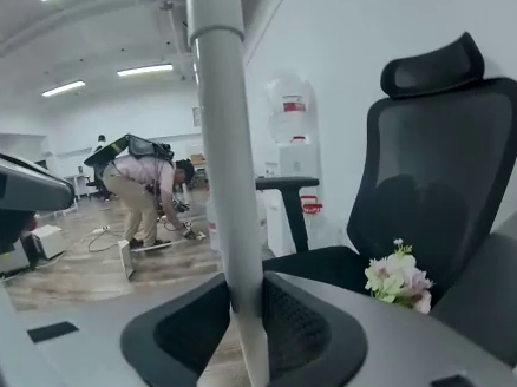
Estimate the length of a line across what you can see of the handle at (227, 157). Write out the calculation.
True size ≈ 2.0 cm
Opposite edges: (207, 159), (251, 155)
Apparent size = √((251 - 207)² + (159 - 155)²) = 44 px
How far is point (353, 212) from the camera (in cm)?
61.3
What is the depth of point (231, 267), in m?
0.089
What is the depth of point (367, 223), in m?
0.549
